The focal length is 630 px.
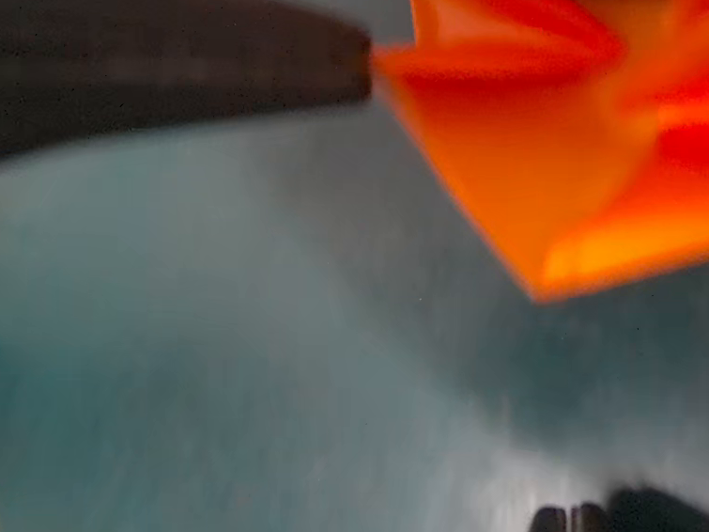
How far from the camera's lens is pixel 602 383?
0.335ft

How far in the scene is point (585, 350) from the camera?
0.11 m

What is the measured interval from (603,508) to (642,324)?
28mm

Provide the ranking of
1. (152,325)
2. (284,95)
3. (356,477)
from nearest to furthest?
(284,95) → (356,477) → (152,325)

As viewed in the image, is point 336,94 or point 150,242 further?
point 150,242

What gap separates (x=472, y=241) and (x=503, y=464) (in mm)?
41

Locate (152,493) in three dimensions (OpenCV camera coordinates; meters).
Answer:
(-0.046, 0.052, 0.190)

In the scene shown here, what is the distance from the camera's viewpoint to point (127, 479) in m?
0.20

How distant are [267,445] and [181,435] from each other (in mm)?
34

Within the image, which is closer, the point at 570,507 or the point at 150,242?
the point at 570,507

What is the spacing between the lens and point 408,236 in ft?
0.47

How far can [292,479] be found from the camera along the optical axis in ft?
0.50

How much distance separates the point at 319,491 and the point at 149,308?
0.307 feet

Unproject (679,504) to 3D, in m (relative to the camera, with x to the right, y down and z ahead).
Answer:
(0.048, 0.034, 0.089)

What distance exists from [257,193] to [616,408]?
0.12 m

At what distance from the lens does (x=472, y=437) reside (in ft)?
0.39

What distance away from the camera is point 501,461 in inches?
4.48

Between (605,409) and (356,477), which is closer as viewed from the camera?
(605,409)

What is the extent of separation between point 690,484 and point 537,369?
0.03 metres

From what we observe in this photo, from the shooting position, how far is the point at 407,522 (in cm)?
12.7

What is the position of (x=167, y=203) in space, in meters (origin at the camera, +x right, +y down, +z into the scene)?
(-0.055, -0.020, 0.228)

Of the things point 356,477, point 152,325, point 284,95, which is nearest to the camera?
point 284,95

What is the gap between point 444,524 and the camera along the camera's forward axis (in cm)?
12.0
